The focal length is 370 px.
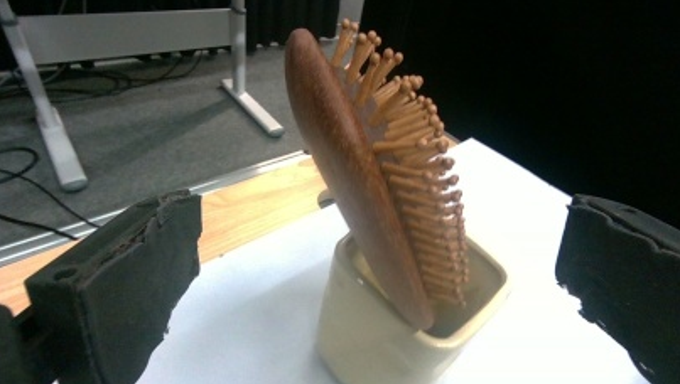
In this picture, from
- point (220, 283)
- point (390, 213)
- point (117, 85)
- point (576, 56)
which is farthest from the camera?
point (117, 85)

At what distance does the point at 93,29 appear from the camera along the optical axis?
1.263 meters

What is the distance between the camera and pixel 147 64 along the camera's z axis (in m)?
1.868

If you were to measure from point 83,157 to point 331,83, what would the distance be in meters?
1.516

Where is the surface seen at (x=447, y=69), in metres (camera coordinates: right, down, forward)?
(0.395, -0.448, 1.336)

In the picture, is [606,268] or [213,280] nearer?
[606,268]

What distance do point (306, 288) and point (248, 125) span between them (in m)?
1.390

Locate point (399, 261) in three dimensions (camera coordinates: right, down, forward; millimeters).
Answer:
(19, 23, 121)

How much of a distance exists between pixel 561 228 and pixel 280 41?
214.8 cm

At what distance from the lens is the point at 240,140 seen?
150.1 centimetres

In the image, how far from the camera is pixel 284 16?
7.013 feet

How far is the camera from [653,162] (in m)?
0.803

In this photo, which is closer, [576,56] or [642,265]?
[642,265]

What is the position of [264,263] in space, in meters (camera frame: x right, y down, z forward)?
(-0.065, 0.061, 0.314)

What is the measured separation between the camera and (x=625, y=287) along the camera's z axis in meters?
0.070

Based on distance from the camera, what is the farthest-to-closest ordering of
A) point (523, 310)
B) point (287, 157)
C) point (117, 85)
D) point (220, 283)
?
point (117, 85)
point (287, 157)
point (523, 310)
point (220, 283)

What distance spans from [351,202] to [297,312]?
201mm

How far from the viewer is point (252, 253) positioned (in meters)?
0.320

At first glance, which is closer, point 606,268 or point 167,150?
point 606,268

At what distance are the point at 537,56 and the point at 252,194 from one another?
964 mm

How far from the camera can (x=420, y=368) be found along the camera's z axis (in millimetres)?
175

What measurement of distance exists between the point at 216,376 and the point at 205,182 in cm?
113.4

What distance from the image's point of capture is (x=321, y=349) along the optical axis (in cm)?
24.7
